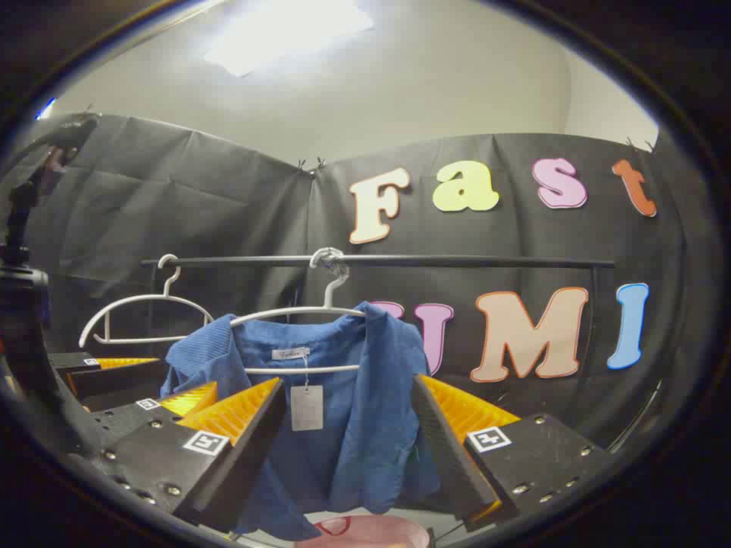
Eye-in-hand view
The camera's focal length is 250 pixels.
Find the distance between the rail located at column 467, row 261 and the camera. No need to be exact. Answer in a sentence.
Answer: From where the picture was taken, the rail located at column 467, row 261 is about 32 cm away.
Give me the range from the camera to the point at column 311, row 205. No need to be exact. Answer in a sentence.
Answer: From the viewpoint of this photo, the point at column 311, row 205 is 113 cm away.
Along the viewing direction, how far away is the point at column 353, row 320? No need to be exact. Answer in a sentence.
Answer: Measured from the camera, the point at column 353, row 320 is 35 cm away.
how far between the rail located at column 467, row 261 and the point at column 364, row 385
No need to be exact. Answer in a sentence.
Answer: The actual distance between the rail located at column 467, row 261 and the point at column 364, row 385 is close to 25 cm.
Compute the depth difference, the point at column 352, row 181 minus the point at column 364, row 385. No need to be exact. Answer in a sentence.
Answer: The depth gap between the point at column 364, row 385 and the farther point at column 352, row 181 is 71 cm.
